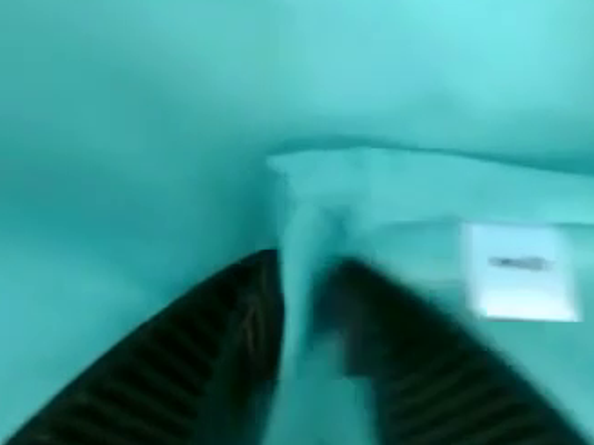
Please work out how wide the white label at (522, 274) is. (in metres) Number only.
0.018
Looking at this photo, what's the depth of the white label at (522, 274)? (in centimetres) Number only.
14.1
